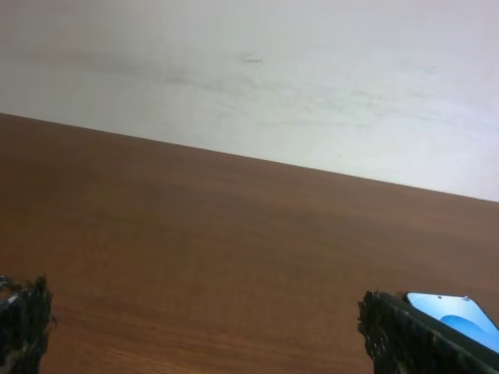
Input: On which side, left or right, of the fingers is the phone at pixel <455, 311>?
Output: right
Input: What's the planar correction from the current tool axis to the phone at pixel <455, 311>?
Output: right: 25.0 cm, down: 19.2 cm
